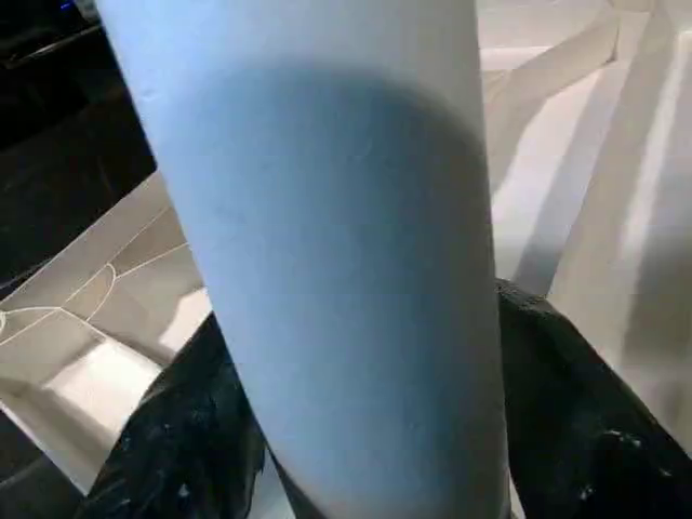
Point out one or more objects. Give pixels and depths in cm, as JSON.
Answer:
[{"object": "leg", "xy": [335, 270], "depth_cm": 5.4}]

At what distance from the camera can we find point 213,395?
0.217 feet

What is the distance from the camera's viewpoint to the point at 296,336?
0.190 ft

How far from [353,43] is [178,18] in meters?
0.018

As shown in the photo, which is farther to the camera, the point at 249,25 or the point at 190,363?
the point at 190,363

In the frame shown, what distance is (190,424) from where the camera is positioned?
0.204 ft

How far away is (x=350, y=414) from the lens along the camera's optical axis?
0.062m

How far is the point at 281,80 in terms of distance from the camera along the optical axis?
0.046m

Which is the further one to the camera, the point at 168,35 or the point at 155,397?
the point at 155,397

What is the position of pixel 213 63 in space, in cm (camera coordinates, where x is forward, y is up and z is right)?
(4.5, 2.1, -1.4)

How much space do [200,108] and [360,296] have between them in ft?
0.096

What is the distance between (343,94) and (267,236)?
0.062 ft

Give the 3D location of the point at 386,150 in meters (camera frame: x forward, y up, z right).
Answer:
(0.050, 0.013, 0.005)

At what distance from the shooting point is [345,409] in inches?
2.42

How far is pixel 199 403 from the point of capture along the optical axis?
6.4 cm

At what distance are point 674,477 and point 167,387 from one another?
73mm

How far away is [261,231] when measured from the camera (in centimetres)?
5.2
